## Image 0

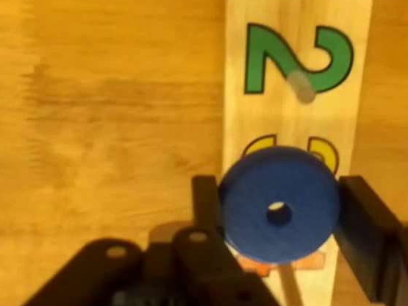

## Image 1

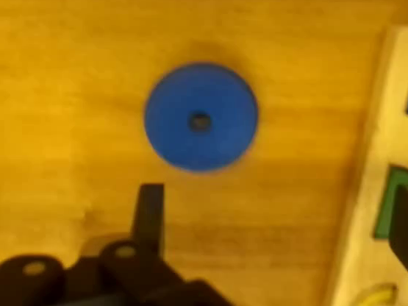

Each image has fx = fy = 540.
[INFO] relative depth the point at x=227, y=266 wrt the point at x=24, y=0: 0.032 m
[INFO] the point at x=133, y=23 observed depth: 0.180 m
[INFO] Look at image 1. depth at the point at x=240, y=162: 0.196 m
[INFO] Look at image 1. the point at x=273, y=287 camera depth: 0.213 m
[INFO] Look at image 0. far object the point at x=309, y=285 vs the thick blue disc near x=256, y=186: The point at x=309, y=285
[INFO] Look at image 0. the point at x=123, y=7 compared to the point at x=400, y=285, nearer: The point at x=400, y=285
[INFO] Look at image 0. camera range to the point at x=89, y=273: 0.108 m
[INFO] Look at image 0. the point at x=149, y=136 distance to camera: 0.233 m
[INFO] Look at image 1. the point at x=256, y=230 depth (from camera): 0.205 m
